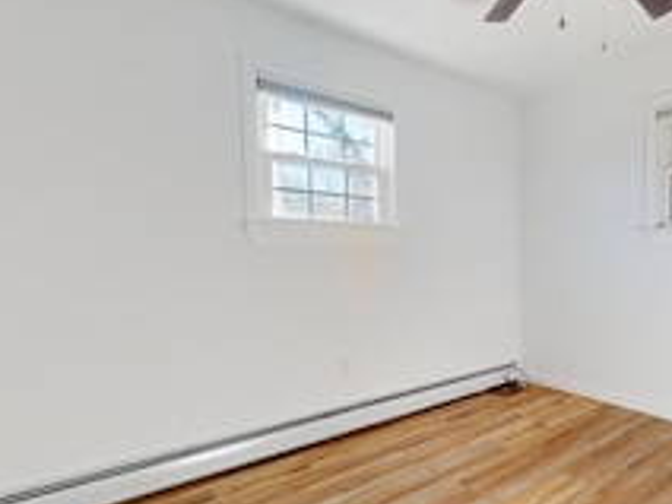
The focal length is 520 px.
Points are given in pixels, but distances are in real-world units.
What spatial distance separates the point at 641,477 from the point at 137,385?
2190mm

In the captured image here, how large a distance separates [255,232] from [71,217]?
668mm

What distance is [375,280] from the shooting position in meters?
3.10

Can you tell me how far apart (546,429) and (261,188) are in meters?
1.93

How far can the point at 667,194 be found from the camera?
2.52 metres

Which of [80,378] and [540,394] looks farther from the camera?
[540,394]

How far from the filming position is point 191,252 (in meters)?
2.71

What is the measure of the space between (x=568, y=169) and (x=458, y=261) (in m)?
0.95

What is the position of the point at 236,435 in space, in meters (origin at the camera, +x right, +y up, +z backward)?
(-0.33, -0.88, -2.76)

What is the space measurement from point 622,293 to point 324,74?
81.9 inches

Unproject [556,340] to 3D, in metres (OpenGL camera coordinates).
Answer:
(1.57, -0.61, -3.23)

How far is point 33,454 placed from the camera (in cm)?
245

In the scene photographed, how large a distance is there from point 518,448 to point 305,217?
1.62 metres

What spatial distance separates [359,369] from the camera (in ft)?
10.00

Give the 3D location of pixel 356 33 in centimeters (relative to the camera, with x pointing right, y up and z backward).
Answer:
(24, 115, -296)

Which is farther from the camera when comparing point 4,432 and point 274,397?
point 274,397

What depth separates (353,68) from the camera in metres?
3.04

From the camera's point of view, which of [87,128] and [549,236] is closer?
[87,128]

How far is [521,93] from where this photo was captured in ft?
11.2

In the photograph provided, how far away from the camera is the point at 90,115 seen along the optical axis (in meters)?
2.55

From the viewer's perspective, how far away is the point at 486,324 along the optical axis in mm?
3427
